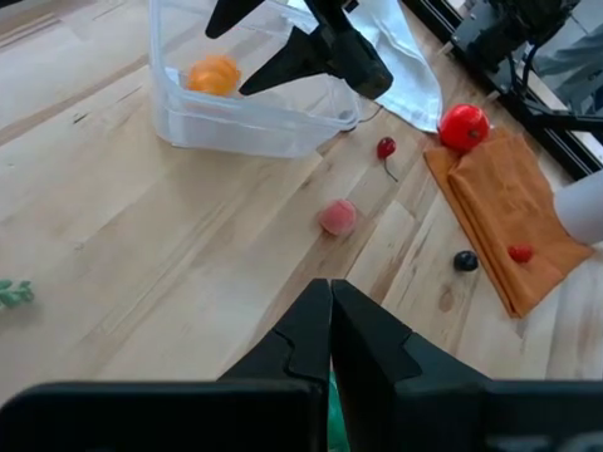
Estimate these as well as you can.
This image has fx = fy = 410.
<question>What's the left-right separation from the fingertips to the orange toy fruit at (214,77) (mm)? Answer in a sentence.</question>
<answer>The horizontal offset in the image from the tool tip to the orange toy fruit at (214,77) is 84 mm to the left.</answer>
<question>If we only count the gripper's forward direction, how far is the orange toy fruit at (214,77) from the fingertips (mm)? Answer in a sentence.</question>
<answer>Along the tool axis, the orange toy fruit at (214,77) sits beyond the tool tip by 275 mm.</answer>
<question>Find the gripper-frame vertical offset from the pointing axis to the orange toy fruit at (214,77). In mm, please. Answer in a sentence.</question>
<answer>Looking through the wrist camera, the vertical separation between the gripper's forward line and the orange toy fruit at (214,77) is 60 mm up.</answer>
